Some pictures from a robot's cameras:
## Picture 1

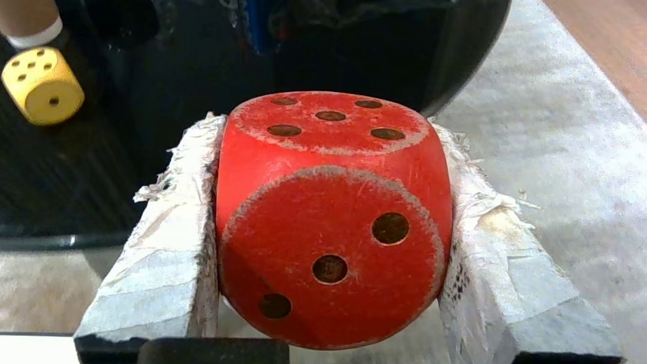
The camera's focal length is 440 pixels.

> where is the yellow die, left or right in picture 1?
Left.
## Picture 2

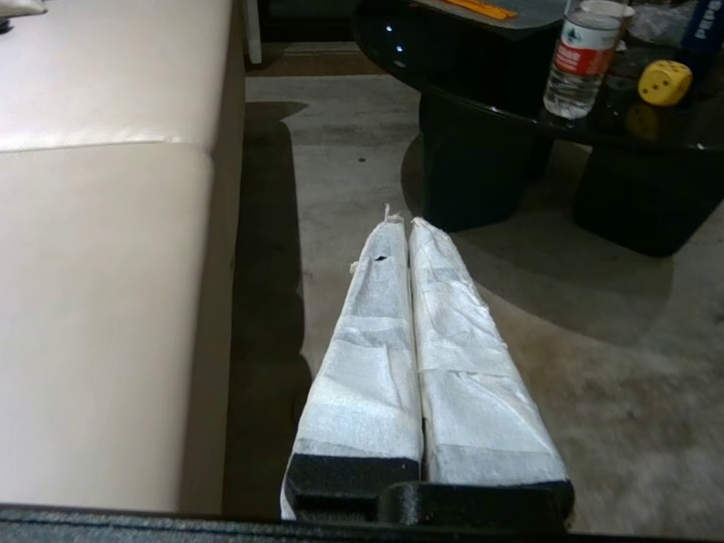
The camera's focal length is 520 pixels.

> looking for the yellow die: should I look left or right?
Right.
